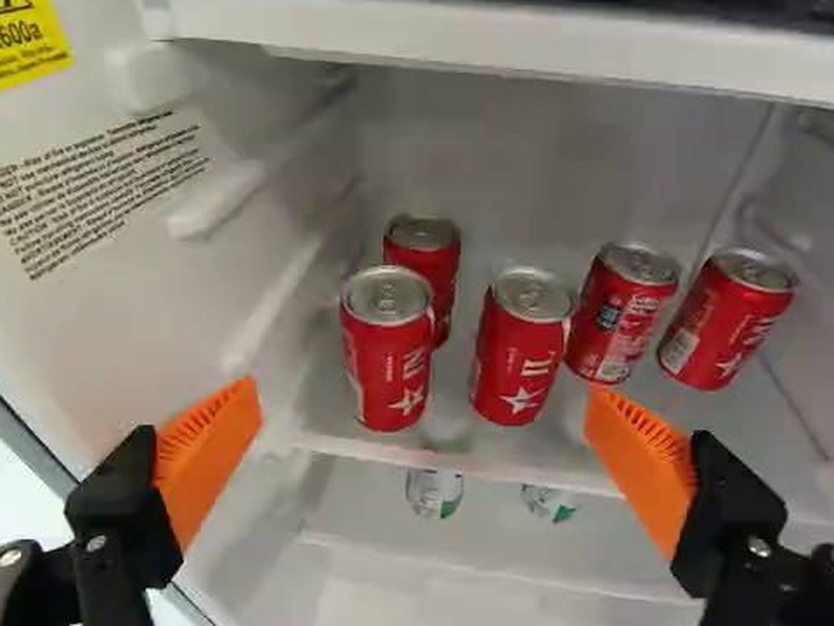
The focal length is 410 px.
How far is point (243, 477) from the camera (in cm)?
26.8
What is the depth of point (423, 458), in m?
0.27
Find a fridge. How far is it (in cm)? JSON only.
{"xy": [566, 61], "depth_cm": 12.9}
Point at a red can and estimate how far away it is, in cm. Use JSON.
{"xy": [742, 290], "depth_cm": 27.3}
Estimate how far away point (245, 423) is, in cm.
16.6
